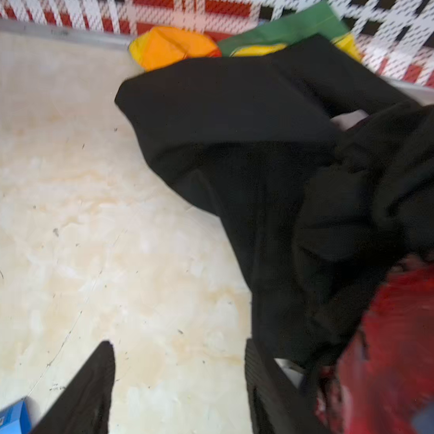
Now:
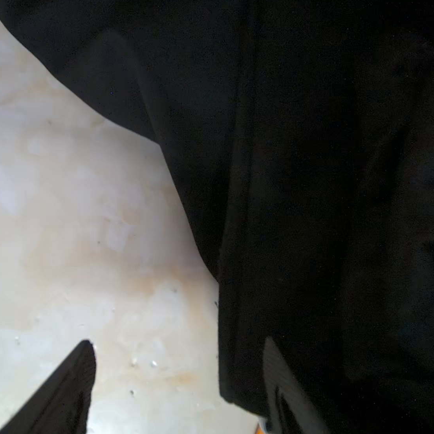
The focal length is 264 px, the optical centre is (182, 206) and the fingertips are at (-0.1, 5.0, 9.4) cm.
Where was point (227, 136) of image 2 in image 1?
[253, 214]
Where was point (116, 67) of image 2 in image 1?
[197, 184]
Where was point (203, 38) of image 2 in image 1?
[239, 168]
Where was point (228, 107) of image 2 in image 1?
[253, 200]
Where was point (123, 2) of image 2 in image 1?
[202, 155]
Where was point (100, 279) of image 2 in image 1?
[187, 291]
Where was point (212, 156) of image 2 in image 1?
[247, 224]
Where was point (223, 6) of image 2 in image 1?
[248, 154]
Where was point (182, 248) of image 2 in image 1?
[234, 277]
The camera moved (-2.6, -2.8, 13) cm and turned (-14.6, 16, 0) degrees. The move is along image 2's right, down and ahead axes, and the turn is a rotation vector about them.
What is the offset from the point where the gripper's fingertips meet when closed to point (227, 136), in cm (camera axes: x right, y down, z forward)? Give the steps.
In image 1: (253, 214)
Lens distortion: small
Corrected for the turn = (253, 214) rotated by (14.6, -16, 0) degrees = (178, 146)
Shift in x = 178 - 227 = -49 px
Pixels from centre = 178 - 182 = -4 px
Depth = (focal length × move right - pixels from centre × move ahead) / shift = (264 × (-2.6) - (-4) × 13) / (-49) = (-686.4 - (-52)) / (-49) = -634.4 / (-49) = 12.9 cm
Right of the camera ≈ 2.2 cm
Down from the camera ≈ -3.2 cm
From the fingertips = (right, down, depth) - fingertips = (2.2, -3.2, 12.9) - (-0.1, 5.0, 9.4) = (2.3, -8.2, 3.5) cm
Is that point where the fingertips would close? no
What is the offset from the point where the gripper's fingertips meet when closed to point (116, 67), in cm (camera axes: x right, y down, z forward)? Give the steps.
In image 1: (197, 184)
Lens distortion: small, but non-square pixels can throw off triangulation
Depth by eye ≈ 13.1 cm
Right of the camera ≈ -3.3 cm
Down from the camera ≈ -6.5 cm
From the fingertips = (right, down, depth) - fingertips = (-3.3, -6.5, 13.1) - (-0.1, 5.0, 9.4) = (-3.2, -11.5, 3.7) cm
Is that point where the fingertips would close? no
